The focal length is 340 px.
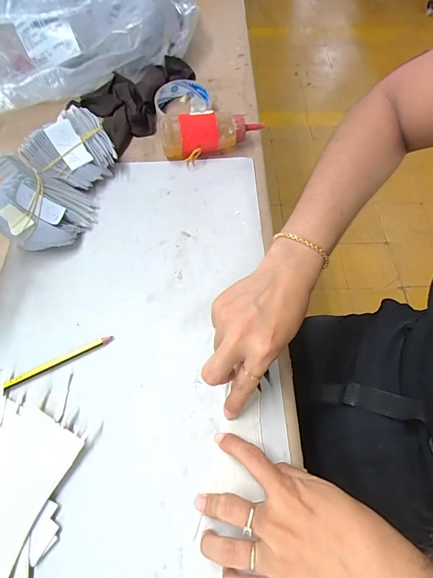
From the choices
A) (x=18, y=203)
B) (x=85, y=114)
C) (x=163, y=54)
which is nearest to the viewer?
(x=18, y=203)

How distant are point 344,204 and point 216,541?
293 mm

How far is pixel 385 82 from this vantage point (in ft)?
1.07

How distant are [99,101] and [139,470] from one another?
50.5 cm

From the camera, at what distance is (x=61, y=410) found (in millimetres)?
322

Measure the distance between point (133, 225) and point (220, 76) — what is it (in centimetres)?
32.3

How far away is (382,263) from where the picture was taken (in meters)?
1.30

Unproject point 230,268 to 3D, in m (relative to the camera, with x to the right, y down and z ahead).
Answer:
(0.016, -0.024, 0.397)

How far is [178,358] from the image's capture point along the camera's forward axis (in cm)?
35.0

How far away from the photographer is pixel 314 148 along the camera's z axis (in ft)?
4.95

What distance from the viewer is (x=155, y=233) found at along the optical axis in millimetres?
419

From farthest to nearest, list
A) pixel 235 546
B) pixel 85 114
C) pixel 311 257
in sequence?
pixel 85 114 → pixel 311 257 → pixel 235 546

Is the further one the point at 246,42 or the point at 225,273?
the point at 246,42

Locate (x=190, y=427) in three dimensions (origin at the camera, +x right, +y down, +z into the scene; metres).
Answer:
(-0.025, 0.129, 0.321)

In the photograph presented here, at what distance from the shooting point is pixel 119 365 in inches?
13.51

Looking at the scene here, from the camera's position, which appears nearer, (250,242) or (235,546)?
(235,546)

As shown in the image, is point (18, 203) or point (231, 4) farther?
point (231, 4)

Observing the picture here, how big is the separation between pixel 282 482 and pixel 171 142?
0.40 m

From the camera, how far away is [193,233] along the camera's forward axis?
1.381 feet

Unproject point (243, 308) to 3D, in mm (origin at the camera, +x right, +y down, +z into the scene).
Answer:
(23, 17, 291)

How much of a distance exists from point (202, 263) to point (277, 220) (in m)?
1.05

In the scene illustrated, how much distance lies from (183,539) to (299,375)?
244mm

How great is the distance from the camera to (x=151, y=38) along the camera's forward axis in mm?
520
